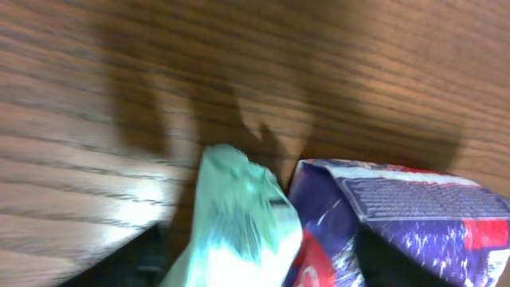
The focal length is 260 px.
How far away does the pale green packet at (241, 250) sit from the point where this was shot? No need to be exact. Reply in plain English.
Answer:
The depth is 0.09 m.
